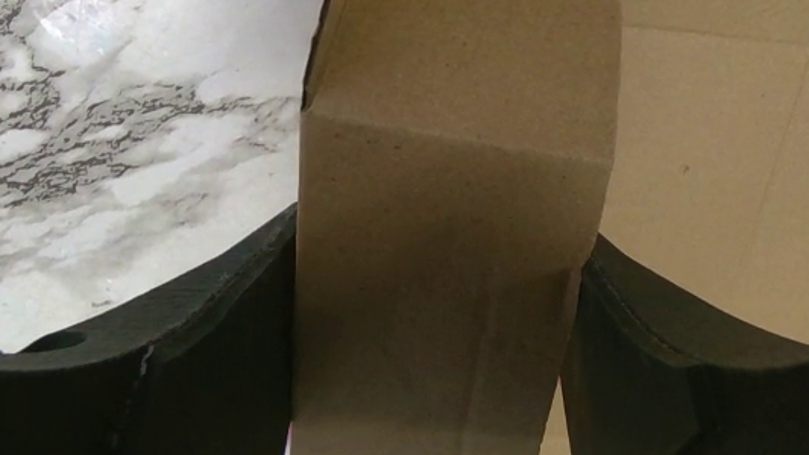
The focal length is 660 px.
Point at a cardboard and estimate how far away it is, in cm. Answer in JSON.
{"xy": [457, 134], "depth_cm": 9.7}
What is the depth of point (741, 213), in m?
0.233
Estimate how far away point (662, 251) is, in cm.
23.5
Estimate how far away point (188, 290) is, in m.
0.093
